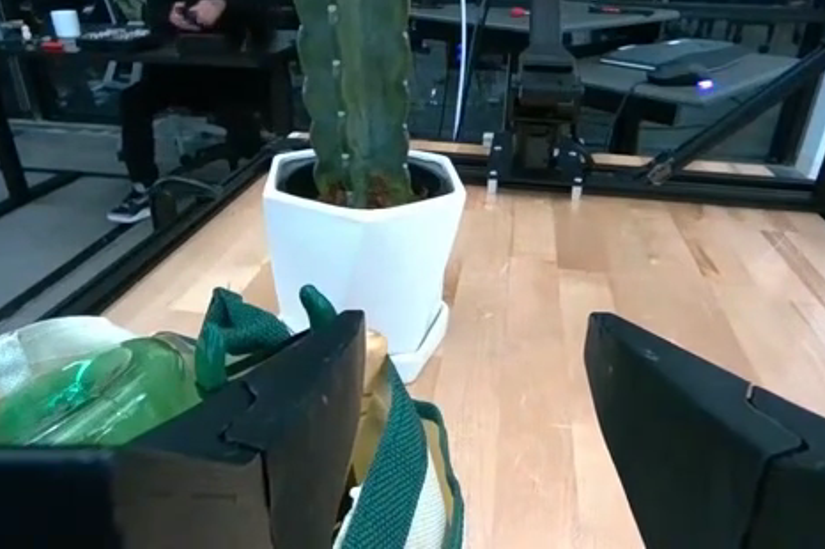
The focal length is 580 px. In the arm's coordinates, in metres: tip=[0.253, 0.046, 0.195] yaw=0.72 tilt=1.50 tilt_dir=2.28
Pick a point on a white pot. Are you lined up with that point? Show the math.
White pot: at (370, 255)
Where the gripper would land, going straight down: below the image
Offset right in the image ≈ -0.037 m
Offset up in the image ≈ 0.213 m
Image right, in the arm's axes = (cos(yaw), sin(yaw)) = (cos(0.72), sin(0.72)) = (0.752, 0.659)
Image up, in the arm's axes = (-sin(yaw), cos(yaw)) = (-0.659, 0.752)
Move = offset right · image right + offset up · image up = -0.037 · (0.752, 0.659) + 0.213 · (-0.659, 0.752) = (-0.168, 0.136) m
Goal = tip + move = (0.253, 0.046) + (-0.168, 0.136) = (0.085, 0.182) m
Distance to move = √((-0.168)² + 0.136²) = 0.216 m
Lined up (within 0.02 m)? 0.216 ≥ 0.02, so no
